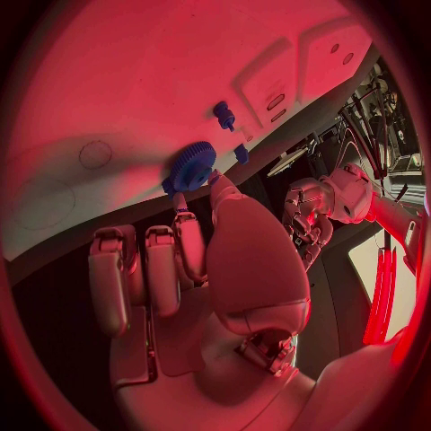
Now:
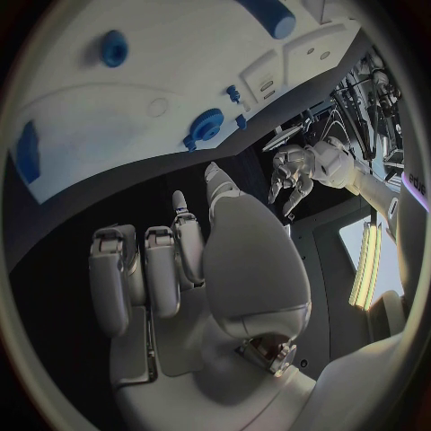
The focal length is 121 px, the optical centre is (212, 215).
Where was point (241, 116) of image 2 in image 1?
[241, 146]
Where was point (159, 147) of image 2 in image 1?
[128, 198]
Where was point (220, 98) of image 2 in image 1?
[206, 123]
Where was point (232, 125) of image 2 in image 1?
[229, 158]
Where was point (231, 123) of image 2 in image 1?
[228, 156]
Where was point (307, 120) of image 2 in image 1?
[312, 142]
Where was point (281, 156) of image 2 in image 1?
[294, 197]
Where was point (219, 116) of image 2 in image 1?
[209, 152]
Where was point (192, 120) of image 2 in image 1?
[166, 161]
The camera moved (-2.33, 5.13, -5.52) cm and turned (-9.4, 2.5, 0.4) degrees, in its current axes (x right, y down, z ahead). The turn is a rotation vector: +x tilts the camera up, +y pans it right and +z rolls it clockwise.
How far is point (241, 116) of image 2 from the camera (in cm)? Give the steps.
Same point in image 1: (241, 146)
Lens distortion: too large to triangulate
Estimated depth: about 22.2 cm
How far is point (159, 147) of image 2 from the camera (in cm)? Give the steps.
Same point in image 1: (128, 198)
Lens distortion: too large to triangulate
Estimated depth: about 17.4 cm
